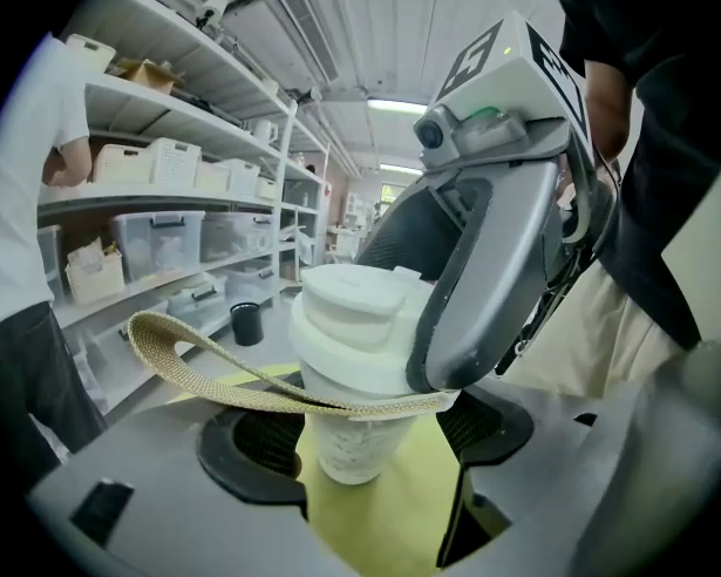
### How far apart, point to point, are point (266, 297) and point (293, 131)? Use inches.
68.9 in.

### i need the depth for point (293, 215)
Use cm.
197.1 cm.

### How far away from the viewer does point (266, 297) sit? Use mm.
1560 mm.

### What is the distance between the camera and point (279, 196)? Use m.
1.403 m.

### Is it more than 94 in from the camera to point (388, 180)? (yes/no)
Yes.

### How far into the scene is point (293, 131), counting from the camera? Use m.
1.454 m.

